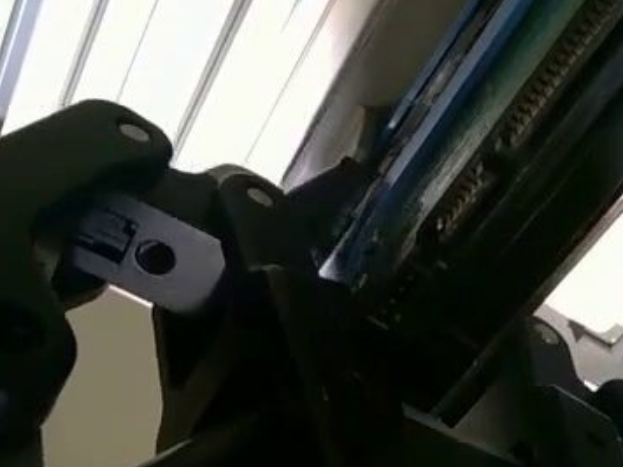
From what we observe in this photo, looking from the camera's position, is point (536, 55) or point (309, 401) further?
point (536, 55)

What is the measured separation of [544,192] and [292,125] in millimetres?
150

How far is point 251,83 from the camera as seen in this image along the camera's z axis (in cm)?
23.6

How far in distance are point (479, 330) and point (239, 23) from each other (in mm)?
156

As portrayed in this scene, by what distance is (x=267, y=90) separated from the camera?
0.773 ft

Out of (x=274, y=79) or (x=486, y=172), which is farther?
(x=274, y=79)

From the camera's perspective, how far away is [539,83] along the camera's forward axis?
103mm

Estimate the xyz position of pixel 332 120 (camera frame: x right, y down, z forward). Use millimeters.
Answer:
(7, -38, 236)

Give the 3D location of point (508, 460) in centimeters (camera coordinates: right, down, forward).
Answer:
(2.6, 3.0, 9.0)

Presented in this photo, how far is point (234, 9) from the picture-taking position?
0.737ft

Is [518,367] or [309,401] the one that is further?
[518,367]

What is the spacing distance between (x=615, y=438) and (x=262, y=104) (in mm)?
170

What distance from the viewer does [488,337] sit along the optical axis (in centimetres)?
10.2

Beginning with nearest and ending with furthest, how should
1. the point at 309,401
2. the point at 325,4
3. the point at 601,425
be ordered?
the point at 309,401 → the point at 601,425 → the point at 325,4

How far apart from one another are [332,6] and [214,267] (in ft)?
0.442

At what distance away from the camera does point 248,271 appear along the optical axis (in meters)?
0.100

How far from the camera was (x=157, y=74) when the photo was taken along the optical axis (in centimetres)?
24.0

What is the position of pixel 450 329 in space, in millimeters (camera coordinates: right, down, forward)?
(21, 15, 105)

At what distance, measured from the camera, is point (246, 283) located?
10.0 centimetres

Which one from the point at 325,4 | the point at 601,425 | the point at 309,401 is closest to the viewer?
the point at 309,401

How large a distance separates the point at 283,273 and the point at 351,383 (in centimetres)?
2.1

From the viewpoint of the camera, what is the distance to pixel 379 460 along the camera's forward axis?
75 millimetres
